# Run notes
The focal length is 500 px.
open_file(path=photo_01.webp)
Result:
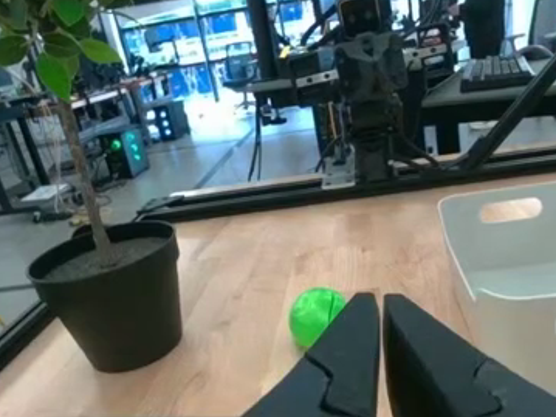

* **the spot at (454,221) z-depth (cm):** 45
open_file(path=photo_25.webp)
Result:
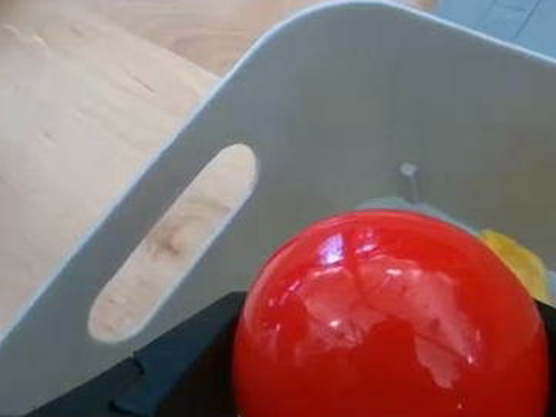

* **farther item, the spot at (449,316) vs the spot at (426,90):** spot at (426,90)
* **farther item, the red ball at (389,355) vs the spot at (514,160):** spot at (514,160)
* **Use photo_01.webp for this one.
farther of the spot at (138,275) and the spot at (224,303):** spot at (224,303)
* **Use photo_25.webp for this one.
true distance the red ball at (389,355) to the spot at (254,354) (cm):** 2
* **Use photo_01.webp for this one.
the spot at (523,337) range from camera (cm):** 28
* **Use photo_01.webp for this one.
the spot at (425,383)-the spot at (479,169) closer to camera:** spot at (425,383)
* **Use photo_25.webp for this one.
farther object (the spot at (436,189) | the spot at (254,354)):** spot at (436,189)
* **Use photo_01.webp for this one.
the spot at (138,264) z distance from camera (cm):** 40
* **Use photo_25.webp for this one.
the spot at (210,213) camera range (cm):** 20
